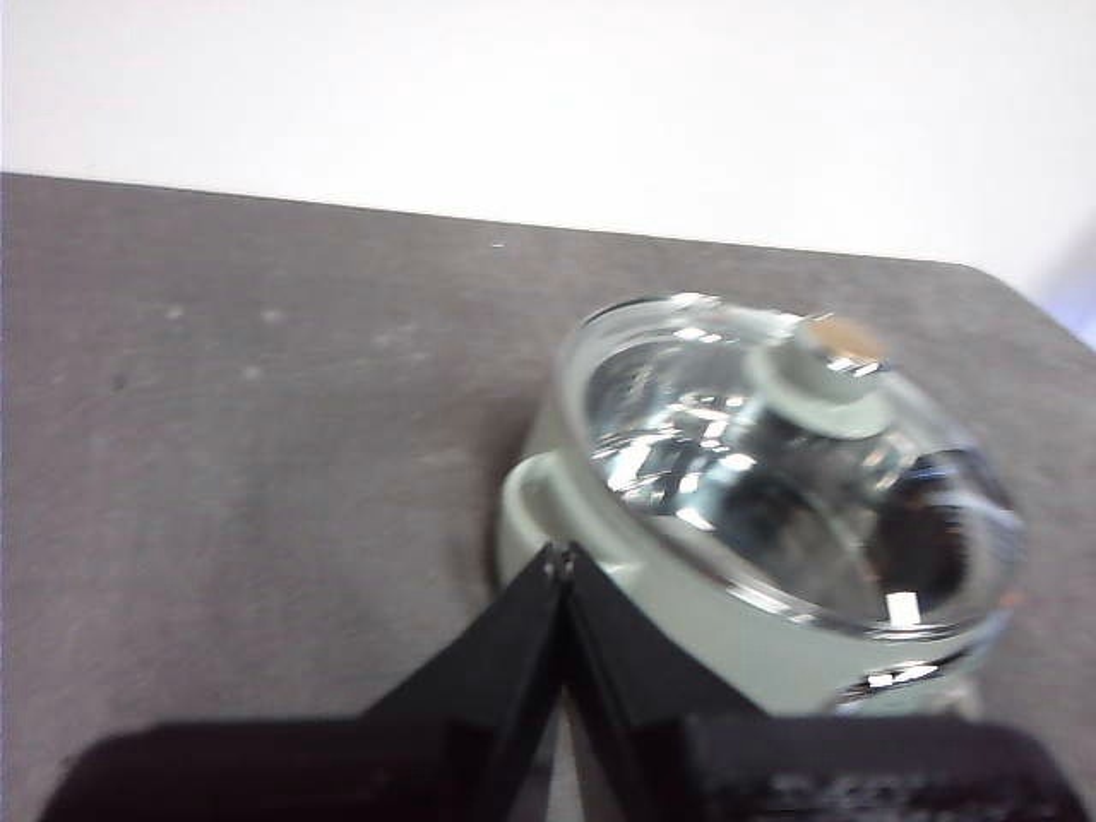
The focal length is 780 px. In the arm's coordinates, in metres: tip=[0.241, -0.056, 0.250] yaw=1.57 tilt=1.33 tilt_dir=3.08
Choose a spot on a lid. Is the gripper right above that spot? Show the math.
Lid: pixel (750, 461)
Where the gripper would land: below the image
Gap right in the image ≈ 0.170 m
Gap up in the image ≈ 0.294 m
Image right, in the arm's axes = (cos(yaw), sin(yaw)) = (cos(1.57), sin(1.57)) = (0.001, 1.000)
Image up, in the arm's axes = (-sin(yaw), cos(yaw)) = (-1.000, 0.001)
Move = gap right * image right + gap up * image up = 0.170 * (0.001, 1.000) + 0.294 * (-1.000, 0.001) = (-0.294, 0.170) m
Target = tip + move = (0.241, -0.056) + (-0.294, 0.170) = (-0.053, 0.114) m
Distance to move = sqrt((-0.294)^2 + 0.170^2) = 0.340 m
Lined up (within 0.02 m)? 0.340 >= 0.02, so no
